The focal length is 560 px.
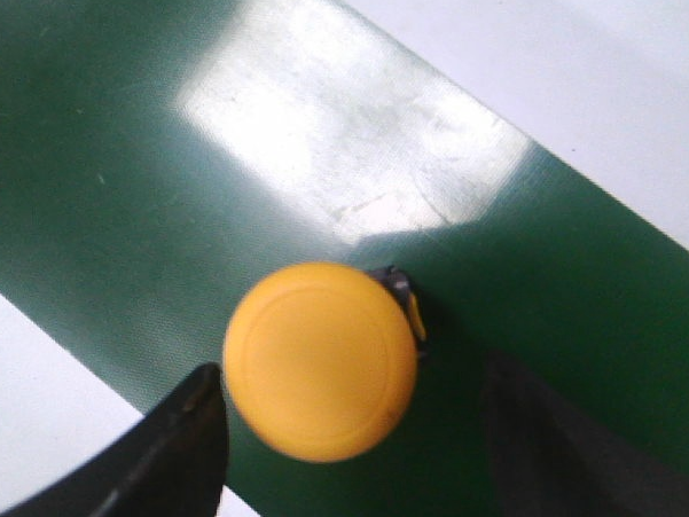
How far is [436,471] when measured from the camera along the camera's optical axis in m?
0.18

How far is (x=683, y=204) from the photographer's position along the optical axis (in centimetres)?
23.6

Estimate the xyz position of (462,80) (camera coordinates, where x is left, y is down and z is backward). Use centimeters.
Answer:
(-5.2, -7.8, -24.8)

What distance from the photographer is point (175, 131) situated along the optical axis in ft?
0.62

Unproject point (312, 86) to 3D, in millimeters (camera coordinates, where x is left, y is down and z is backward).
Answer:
(11, -56, -184)

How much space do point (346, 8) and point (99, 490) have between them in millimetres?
159

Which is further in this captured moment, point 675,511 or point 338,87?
point 338,87

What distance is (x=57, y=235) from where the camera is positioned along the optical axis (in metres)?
0.20

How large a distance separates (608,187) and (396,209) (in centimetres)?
11.3

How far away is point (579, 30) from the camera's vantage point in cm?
24.3

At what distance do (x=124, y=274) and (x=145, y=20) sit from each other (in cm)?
8.7

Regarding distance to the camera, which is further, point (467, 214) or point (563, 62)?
point (563, 62)

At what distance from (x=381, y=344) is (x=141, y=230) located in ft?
0.37

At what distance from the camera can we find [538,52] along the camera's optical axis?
24.5 cm

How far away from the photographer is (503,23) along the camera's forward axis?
24.7 centimetres

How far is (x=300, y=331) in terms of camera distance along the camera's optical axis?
114 millimetres

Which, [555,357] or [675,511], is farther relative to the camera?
[555,357]

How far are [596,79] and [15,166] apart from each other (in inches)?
9.09

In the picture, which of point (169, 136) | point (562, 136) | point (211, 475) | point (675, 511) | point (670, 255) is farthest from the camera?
point (562, 136)

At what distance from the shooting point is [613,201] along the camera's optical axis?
0.17 meters

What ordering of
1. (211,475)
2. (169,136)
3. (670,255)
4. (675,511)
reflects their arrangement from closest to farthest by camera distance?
(675,511), (211,475), (670,255), (169,136)

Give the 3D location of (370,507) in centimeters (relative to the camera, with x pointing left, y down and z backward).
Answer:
(-0.8, 7.9, -18.1)

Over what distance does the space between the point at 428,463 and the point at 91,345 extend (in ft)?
0.39
